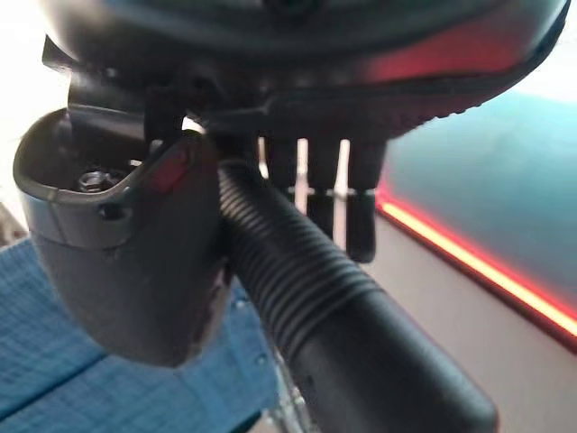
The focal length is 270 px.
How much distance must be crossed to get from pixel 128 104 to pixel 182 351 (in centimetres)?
7.2

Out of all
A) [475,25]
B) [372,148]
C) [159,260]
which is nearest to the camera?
[475,25]

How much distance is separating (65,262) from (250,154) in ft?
0.218

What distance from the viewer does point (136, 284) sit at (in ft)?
0.215

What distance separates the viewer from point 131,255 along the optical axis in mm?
60

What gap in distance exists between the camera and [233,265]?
83 mm

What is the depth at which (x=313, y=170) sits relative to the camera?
11.6 centimetres

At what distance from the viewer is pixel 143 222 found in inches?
2.32

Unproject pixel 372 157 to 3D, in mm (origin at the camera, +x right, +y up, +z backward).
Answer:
(34, 27, -110)

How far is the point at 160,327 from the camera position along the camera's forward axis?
0.251 feet

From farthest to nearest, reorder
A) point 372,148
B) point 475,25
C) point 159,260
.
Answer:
1. point 372,148
2. point 159,260
3. point 475,25

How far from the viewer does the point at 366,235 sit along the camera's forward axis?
122mm

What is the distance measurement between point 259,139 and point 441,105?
65 mm

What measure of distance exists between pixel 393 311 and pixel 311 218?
6.9cm

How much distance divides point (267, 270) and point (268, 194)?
0.028m

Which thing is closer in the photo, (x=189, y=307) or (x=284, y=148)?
(x=189, y=307)

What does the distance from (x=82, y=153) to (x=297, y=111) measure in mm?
50

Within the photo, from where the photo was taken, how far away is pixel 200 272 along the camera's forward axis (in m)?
0.079

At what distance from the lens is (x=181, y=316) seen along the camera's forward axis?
8.0 cm

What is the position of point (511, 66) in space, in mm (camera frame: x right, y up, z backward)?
(44, 31, -53)

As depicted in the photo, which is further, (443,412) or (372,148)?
(372,148)

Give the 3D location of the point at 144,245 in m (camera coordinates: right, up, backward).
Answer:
(-0.032, -0.005, -0.061)

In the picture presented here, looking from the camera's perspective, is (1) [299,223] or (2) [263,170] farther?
(2) [263,170]
